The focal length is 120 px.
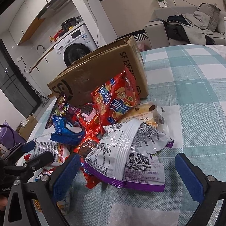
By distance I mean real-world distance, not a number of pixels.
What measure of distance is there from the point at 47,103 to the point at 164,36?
114.15 inches

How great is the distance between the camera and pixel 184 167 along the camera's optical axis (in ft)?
0.269

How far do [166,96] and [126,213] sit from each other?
0.229 meters

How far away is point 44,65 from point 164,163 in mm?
2783

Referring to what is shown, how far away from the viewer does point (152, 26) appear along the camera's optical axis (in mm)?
981

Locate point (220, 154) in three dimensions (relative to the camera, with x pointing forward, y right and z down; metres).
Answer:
(0.099, 0.145, 0.055)

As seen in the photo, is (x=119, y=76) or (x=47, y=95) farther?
(x=47, y=95)

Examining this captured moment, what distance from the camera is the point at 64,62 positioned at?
6.357 ft

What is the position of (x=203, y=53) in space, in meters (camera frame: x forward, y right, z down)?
(0.293, 0.326, -0.237)

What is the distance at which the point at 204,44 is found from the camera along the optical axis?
2.493ft

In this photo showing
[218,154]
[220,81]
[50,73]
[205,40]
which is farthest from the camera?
[50,73]

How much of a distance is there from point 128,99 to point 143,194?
14.4 cm

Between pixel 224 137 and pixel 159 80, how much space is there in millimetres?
215

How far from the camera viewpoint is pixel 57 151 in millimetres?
196

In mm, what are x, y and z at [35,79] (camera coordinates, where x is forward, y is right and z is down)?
(2487, -2085, -917)

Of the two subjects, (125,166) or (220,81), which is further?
(220,81)

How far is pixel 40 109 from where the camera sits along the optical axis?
272.8cm

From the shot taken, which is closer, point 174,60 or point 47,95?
point 174,60

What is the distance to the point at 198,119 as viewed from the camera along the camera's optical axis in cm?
15.4

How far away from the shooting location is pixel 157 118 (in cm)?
16.9

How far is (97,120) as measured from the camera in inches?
9.16

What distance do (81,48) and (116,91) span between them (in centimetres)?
184.0

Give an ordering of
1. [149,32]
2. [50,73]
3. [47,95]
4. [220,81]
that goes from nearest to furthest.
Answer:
[220,81] < [149,32] < [50,73] < [47,95]
